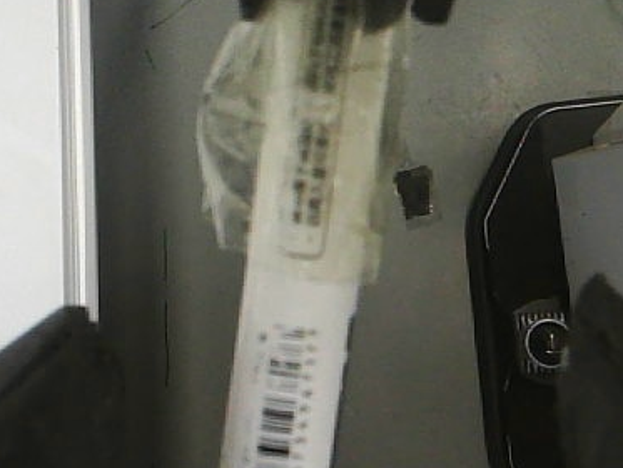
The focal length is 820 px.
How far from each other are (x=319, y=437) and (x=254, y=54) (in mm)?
49

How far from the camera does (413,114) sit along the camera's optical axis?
1069mm

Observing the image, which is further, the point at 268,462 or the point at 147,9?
the point at 147,9

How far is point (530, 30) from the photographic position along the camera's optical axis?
1055 mm

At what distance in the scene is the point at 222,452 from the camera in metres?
0.106

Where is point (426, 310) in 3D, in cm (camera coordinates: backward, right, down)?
(-104.7, 14.7, 9.7)

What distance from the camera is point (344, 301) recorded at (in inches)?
4.01

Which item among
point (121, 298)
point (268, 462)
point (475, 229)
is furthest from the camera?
point (121, 298)

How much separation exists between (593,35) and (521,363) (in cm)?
44.8

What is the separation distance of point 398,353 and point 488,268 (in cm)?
17.7

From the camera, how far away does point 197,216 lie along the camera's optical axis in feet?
3.576

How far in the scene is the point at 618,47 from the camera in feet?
3.390

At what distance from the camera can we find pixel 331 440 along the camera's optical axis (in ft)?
0.343

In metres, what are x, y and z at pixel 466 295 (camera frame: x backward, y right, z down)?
(-1.041, 0.198, 0.077)

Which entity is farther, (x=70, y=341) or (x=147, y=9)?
(x=147, y=9)

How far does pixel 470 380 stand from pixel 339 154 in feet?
3.186

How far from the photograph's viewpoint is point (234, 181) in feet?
0.362

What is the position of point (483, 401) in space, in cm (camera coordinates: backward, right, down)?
(-101.5, 21.1, 20.5)

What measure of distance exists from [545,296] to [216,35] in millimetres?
557

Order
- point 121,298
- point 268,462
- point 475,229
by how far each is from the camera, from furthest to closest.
point 121,298 > point 475,229 > point 268,462

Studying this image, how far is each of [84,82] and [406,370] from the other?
715 mm

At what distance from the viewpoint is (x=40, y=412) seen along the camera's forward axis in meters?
0.097

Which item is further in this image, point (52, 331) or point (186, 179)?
point (186, 179)
